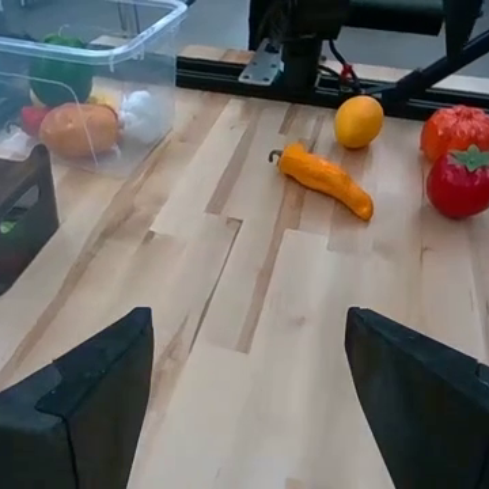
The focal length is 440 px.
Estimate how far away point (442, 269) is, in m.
0.405
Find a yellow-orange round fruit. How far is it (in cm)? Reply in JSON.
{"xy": [357, 116], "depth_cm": 52.6}
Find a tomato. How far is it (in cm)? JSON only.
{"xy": [466, 174], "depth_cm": 42.1}
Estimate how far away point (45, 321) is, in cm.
36.2
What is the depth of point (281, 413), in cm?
30.6
